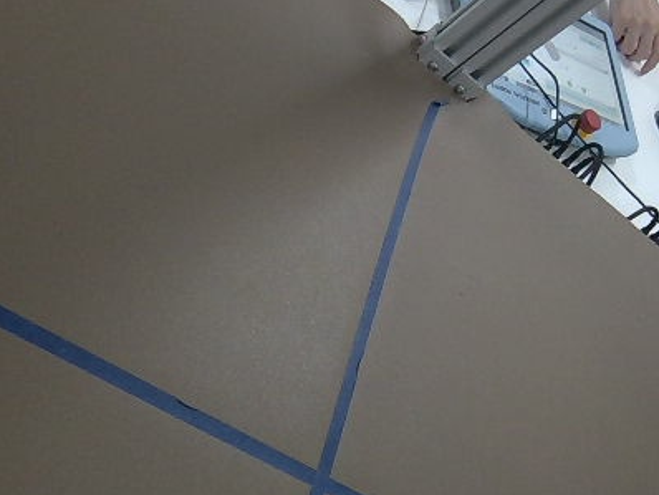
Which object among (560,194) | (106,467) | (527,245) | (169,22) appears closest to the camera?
(106,467)

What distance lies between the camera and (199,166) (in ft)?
1.643

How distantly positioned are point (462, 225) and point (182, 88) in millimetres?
246

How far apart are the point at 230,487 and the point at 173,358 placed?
79mm

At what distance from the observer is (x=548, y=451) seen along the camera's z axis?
1.916 feet

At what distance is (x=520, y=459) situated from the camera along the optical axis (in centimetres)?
56.4

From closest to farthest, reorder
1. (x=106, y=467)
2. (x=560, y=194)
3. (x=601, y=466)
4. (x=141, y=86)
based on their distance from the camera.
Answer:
(x=106, y=467), (x=141, y=86), (x=601, y=466), (x=560, y=194)

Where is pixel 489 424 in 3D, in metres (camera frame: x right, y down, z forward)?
(0.118, 0.131, 0.558)

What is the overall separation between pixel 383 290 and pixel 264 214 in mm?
103

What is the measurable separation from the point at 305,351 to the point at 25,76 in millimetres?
229

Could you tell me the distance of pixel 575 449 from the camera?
0.602 metres

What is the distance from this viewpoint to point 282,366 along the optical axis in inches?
18.81

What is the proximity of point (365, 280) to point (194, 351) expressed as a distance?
0.143 meters

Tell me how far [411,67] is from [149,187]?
0.922 ft

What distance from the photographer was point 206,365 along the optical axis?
450 mm

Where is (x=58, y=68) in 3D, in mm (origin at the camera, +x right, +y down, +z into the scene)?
(-159, -105, 471)

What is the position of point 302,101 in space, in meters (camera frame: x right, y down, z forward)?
(-0.020, -0.107, 0.573)

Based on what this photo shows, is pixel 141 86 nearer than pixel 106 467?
No

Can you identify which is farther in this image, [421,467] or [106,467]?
[421,467]

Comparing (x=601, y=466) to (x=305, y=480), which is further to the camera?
(x=601, y=466)

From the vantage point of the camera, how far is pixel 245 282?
1.597ft

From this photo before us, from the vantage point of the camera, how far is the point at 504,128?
0.705 metres

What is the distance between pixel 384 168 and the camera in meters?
0.596
